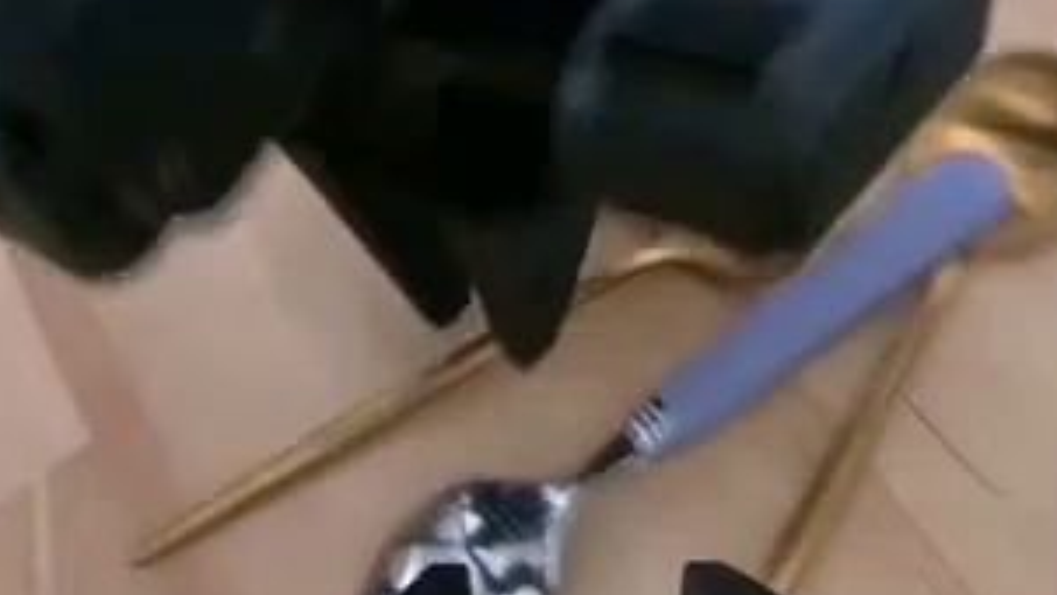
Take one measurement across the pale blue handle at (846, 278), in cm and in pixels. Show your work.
Real size ≈ 9.3 cm
Edge pixels: (633, 439), (997, 166)
Size in pixels = sqrt((997 - 633)^2 + (439 - 166)^2) = 455 px
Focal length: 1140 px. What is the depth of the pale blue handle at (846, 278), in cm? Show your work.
Distance = focal length * real size / size in pixels = 1140 * 9.3 / 455 = 23.3 cm
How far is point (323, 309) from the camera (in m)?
0.27
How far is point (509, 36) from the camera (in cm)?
16.3
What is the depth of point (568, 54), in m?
0.15
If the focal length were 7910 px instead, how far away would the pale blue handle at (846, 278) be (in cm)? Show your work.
Distance = focal length * real size / size in pixels = 7910 * 9.3 / 455 = 161.7 cm
